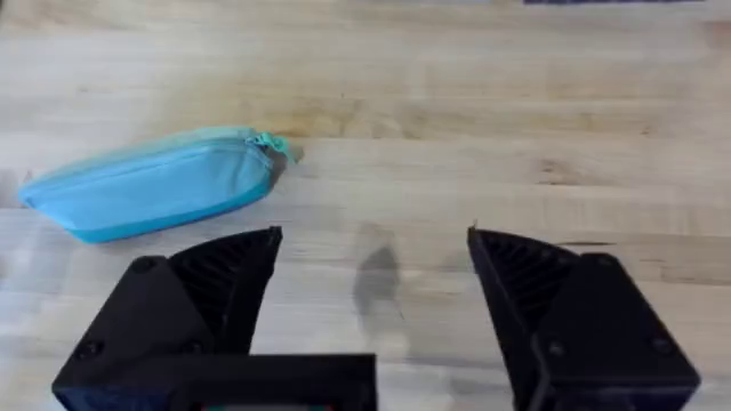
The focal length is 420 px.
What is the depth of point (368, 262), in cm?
42.2
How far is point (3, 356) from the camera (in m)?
0.444
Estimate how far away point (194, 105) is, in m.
0.480
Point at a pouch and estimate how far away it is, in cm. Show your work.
Position in the image: (151, 187)
Edge pixels: (49, 215), (287, 148)
Size in pixels = √((287 − 49)² + (215 − 148)²) = 247 px
Physical size ≈ 23.8 cm
Depth = focal length × physical size / size in pixels = 420 × 23.8 / 247 = 40.5 cm
